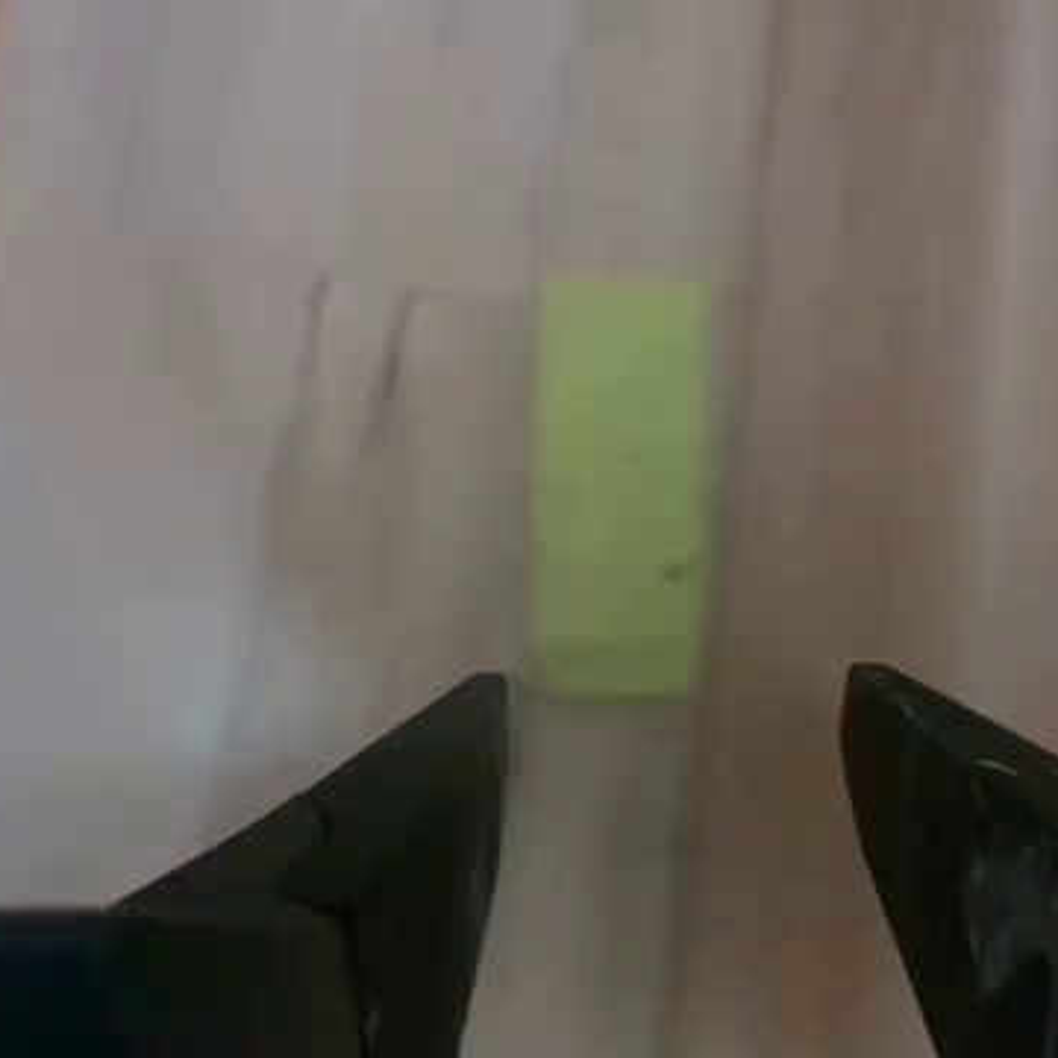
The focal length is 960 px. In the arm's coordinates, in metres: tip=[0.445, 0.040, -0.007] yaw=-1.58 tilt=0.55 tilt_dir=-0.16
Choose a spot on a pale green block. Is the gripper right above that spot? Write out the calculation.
Pale green block: at (618, 483)
Where the gripper would land: (678, 705)
Offset right in the image ≈ -0.007 m
Offset up in the image ≈ 0.027 m
Image right, in the arm's axes = (cos(yaw), sin(yaw)) = (cos(-1.58), sin(-1.58)) = (-0.009, -1.000)
Image up, in the arm's axes = (-sin(yaw), cos(yaw)) = (1.000, -0.009)
Move = offset right × image right + offset up × image up = -0.007 × (-0.009, -1.000) + 0.027 × (1.000, -0.009) = (0.027, 0.007) m
New position = tip + move = (0.445, 0.040) + (0.027, 0.007) = (0.472, 0.047) m
Length of the move = √(0.027² + 0.007²) = 0.028 m
Lined up (within 0.02 m)? 0.028 ≥ 0.02, so no
